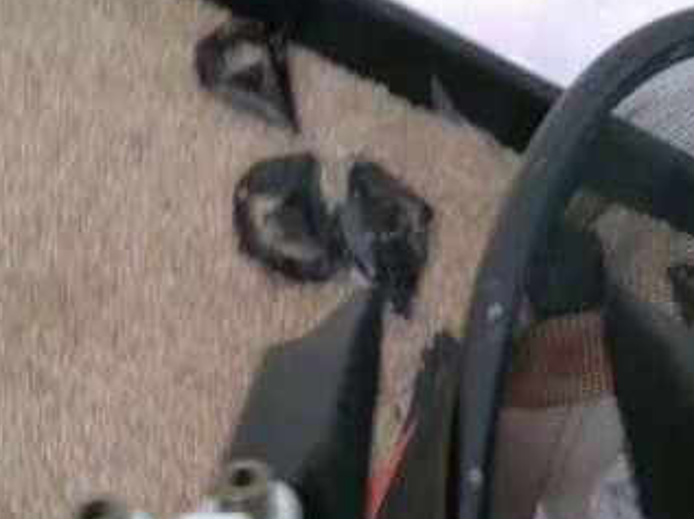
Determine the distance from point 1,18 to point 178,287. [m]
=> 0.143 meters.
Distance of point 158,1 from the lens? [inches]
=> 17.4 inches.
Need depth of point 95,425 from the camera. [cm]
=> 34.8 centimeters.
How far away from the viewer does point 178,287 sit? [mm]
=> 385 millimeters.
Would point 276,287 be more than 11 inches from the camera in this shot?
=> Yes.
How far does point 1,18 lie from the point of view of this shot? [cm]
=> 40.8 centimeters.
